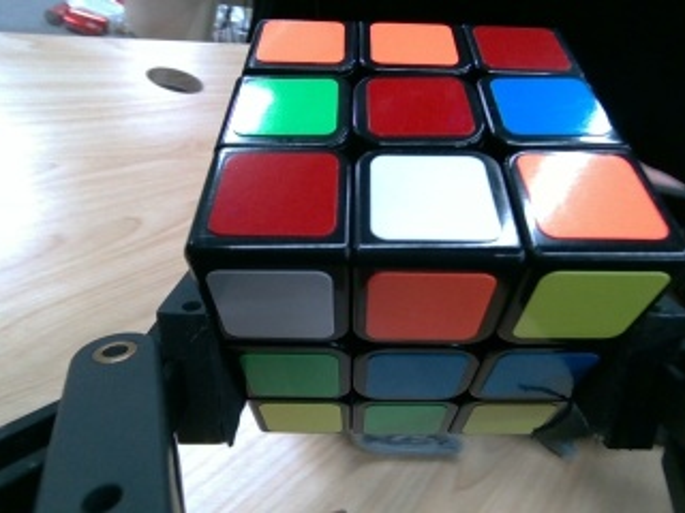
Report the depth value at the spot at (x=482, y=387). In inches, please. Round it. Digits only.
3

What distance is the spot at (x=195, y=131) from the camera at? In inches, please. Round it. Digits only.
14

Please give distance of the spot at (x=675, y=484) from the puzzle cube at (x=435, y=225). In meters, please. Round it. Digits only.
0.05

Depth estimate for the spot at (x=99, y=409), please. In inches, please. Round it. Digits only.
2

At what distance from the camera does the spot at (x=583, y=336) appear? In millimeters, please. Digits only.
74

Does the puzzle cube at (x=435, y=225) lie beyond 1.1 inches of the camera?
Yes.

